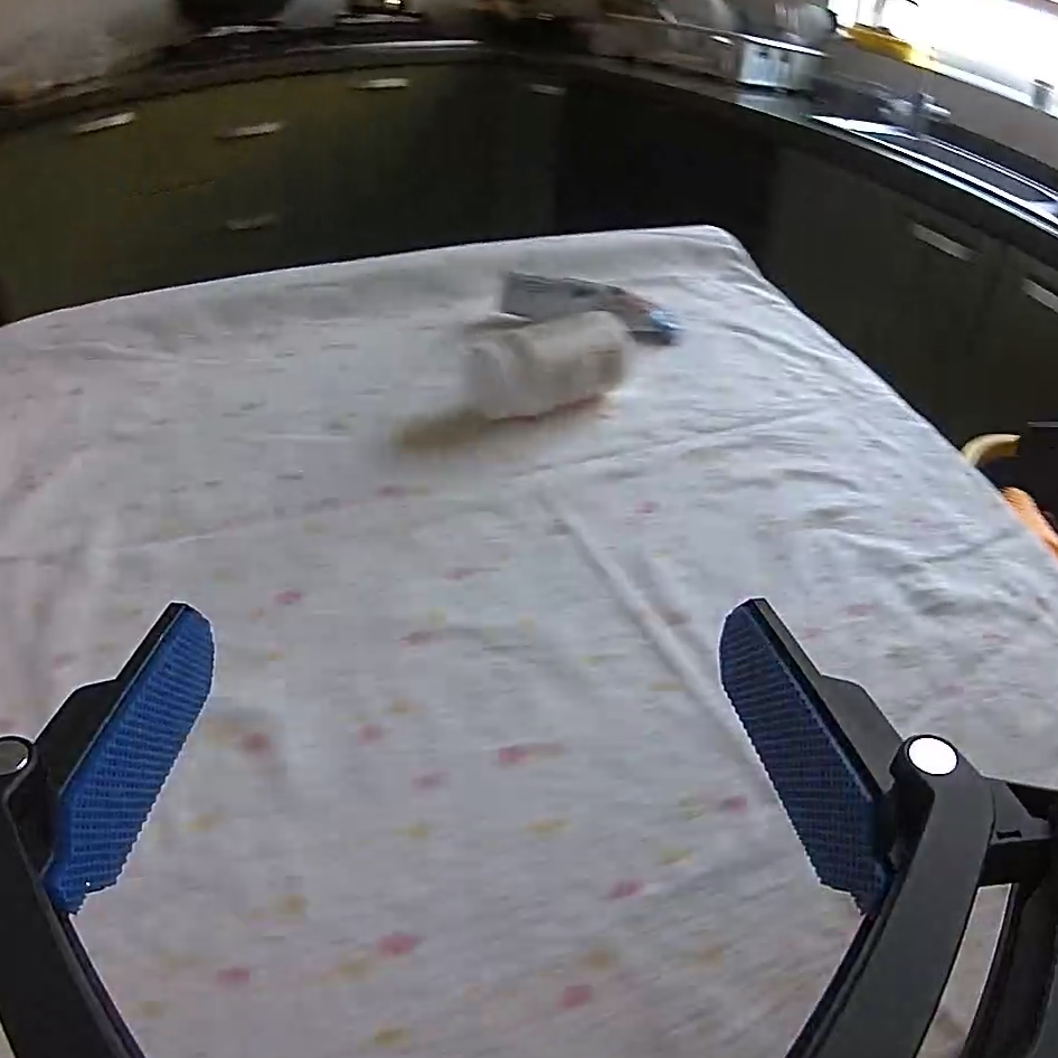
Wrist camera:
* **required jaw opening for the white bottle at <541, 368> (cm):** 4.4
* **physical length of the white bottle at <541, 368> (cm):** 9.0
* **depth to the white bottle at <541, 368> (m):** 0.346
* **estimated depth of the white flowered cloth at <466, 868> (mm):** 181
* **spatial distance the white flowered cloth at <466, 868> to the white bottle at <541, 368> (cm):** 23.8
